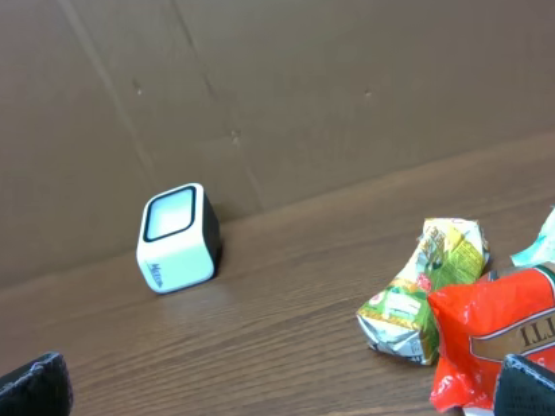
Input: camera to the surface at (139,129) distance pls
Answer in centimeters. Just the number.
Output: 64.5
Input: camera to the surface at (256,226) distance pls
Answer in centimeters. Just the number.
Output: 62.4
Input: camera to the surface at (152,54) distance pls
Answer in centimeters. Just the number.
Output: 59.2
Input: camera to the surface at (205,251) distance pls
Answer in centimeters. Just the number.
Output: 52.8
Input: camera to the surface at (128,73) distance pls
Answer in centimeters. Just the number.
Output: 60.9
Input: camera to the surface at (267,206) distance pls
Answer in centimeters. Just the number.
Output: 67.1
